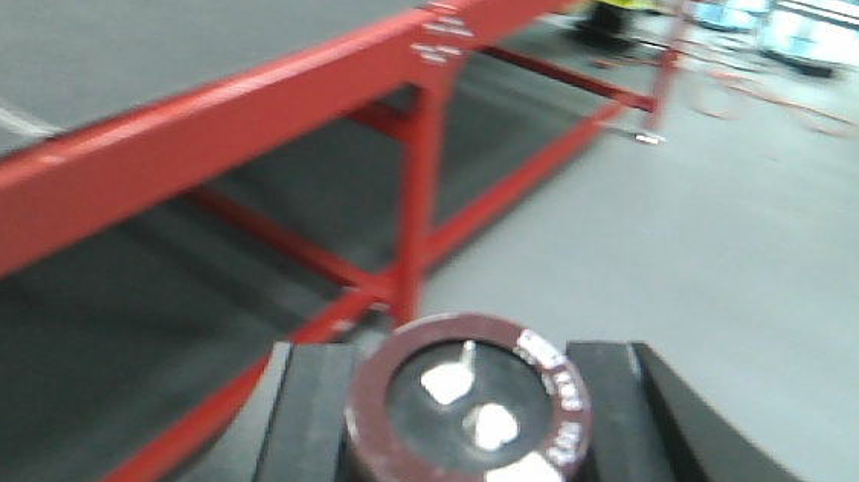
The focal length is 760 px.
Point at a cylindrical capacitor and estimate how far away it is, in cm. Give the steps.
Location: (467, 415)
Edge pixels: (350, 449), (586, 449)
Apparent size = 586 - 350 = 236 px
True size ≈ 2.9 cm
Distance = focal length × true size / apparent size = 760 × 2.9 / 236 = 9.3 cm
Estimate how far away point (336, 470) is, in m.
0.096
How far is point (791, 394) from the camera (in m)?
1.639
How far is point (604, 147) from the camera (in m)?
2.414
